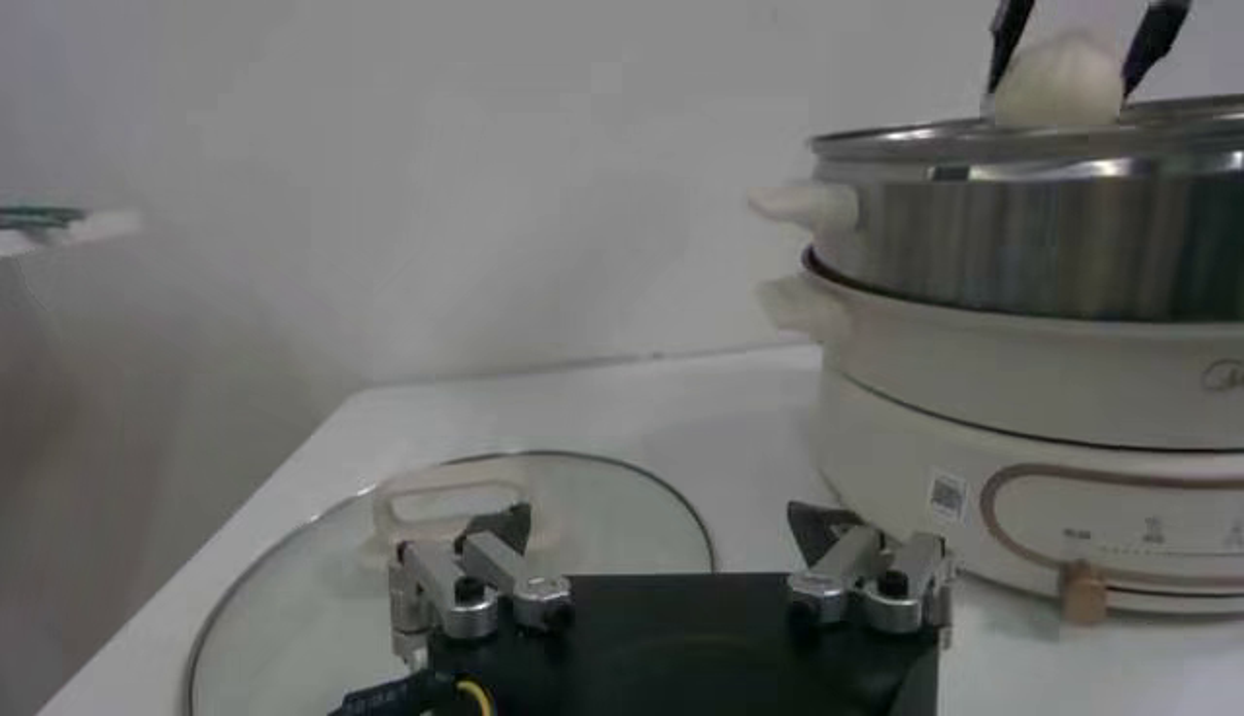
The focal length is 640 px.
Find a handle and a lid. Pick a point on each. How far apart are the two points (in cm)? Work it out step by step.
Handle: pixel (813, 205), depth ≈ 32.7 cm
Lid: pixel (292, 646), depth ≈ 32.8 cm
Gap across the image ≈ 35.2 cm
Depth gap = 32.8 - 32.7 = 0.1 cm
Total distance = sqrt(gap across the image^2 + depth gap^2) = sqrt(35.2^2 + 0.1^2) = 35.2 cm
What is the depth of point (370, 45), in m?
0.582
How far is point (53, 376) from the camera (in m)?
0.680
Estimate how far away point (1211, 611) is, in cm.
28.0
